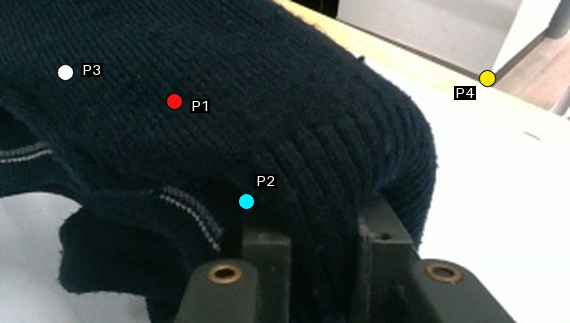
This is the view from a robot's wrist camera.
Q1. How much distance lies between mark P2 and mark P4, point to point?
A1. about 1812 mm

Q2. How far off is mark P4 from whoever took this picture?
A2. about 1676 mm

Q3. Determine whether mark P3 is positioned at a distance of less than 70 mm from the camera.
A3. no

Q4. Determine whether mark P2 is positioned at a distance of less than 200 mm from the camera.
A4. yes

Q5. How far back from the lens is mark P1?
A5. about 97 mm

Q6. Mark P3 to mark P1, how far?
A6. about 37 mm

